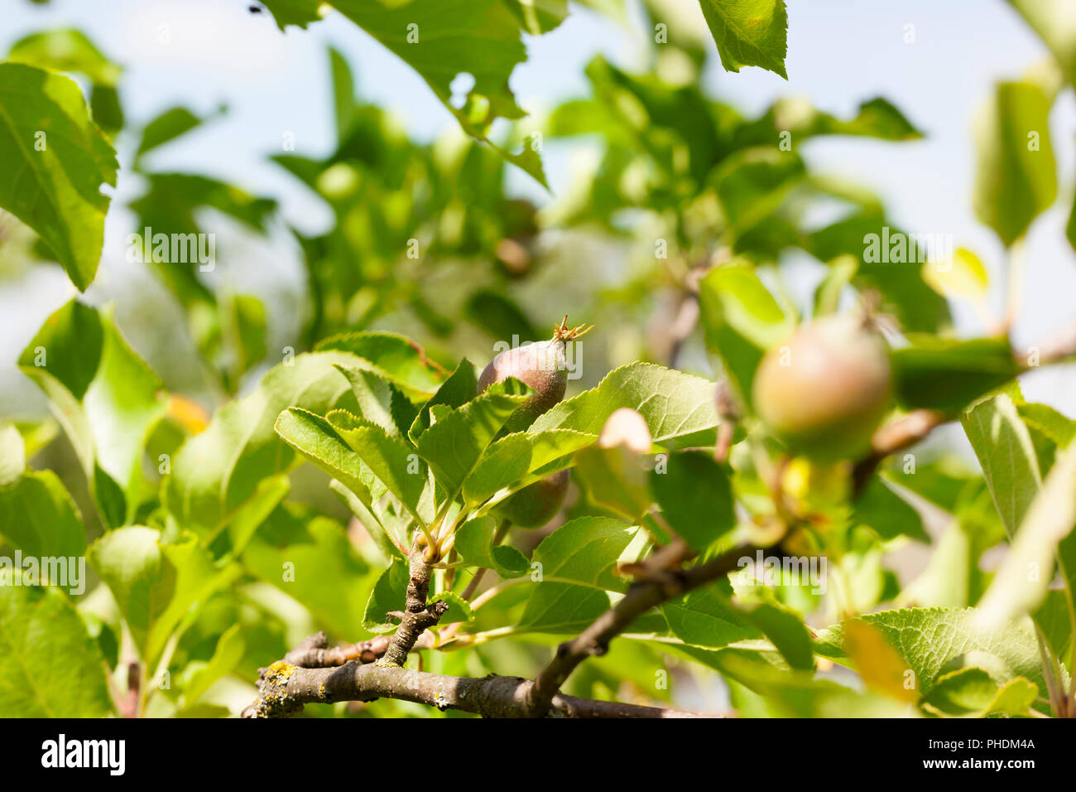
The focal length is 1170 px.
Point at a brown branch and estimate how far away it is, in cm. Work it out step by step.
Location: (424, 691)
Edge pixels: (259, 684), (698, 717)
Apparent span = √((698 − 259)² + (717 − 684)²) = 440 px
Actual span ≈ 11.8 cm
Depth = focal length × actual span ÷ apparent span = 1170 × 11.8 ÷ 440 = 31.4 cm
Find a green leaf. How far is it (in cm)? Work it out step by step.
Location: (794, 687)
Edge pixels: (663, 645), (906, 715)
Apparent span = √((906 − 663)² + (715 − 645)²) = 253 px
Actual span ≈ 5.5 cm
Depth = focal length × actual span ÷ apparent span = 1170 × 5.5 ÷ 253 = 25.4 cm
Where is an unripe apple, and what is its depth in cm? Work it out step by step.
Location: (825, 388)
Edge pixels: (790, 448), (867, 320)
Apparent span = √((867 − 790)² + (448 − 320)²) = 149 px
Actual span ≈ 2.8 cm
Depth = focal length × actual span ÷ apparent span = 1170 × 2.8 ÷ 149 = 22.0 cm
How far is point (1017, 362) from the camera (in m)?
0.228
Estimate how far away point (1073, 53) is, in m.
0.235
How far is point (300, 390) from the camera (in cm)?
42.0
